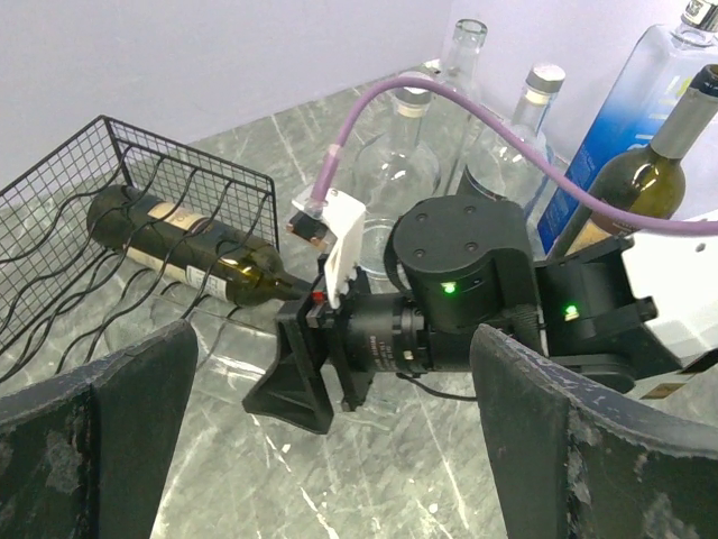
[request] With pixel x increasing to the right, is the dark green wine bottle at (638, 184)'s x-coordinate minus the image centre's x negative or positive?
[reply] Positive
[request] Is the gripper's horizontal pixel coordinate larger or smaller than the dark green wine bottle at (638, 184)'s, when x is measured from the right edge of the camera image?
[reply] Larger
